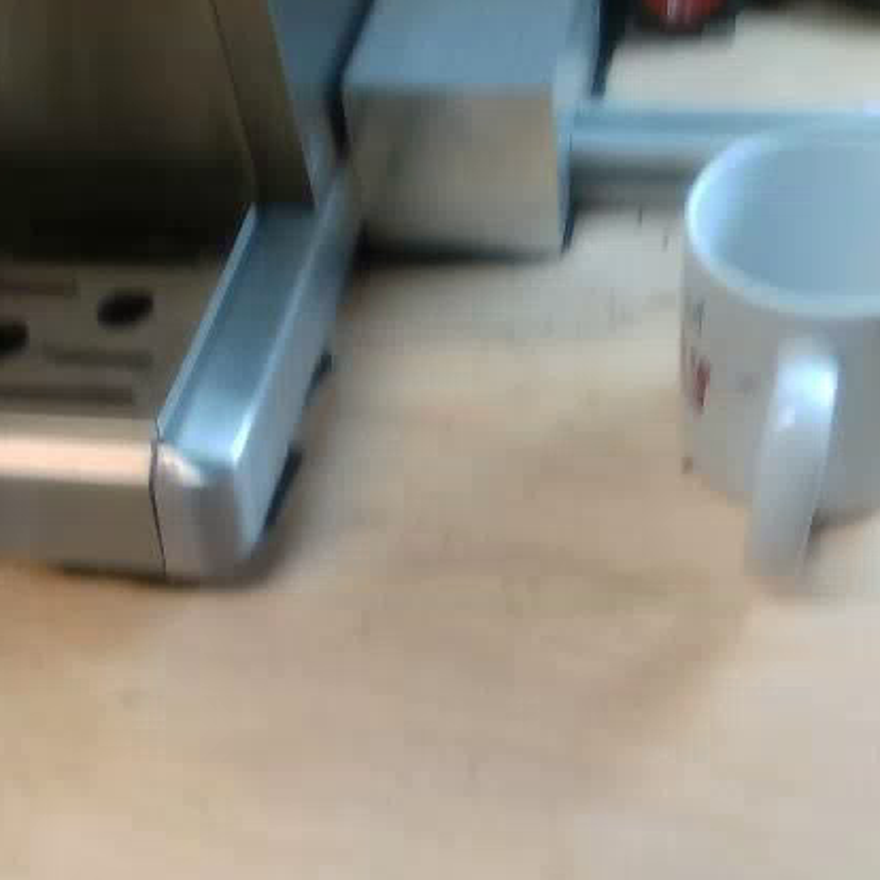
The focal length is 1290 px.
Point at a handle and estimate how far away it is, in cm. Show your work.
Location: (793, 447)
Edges: (771, 577), (813, 343)
Span in pixels = sqrt((813 - 771)^2 + (577 - 343)^2) = 238 px
Physical span ≈ 6.8 cm
Depth = focal length * physical span / span in pixels = 1290 * 6.8 / 238 = 36.9 cm
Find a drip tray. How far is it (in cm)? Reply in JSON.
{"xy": [66, 415], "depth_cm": 39.5}
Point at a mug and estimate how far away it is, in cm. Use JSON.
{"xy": [832, 249], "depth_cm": 42.0}
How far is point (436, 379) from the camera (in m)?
0.471
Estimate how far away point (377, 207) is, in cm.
50.1
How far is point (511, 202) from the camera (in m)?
0.491
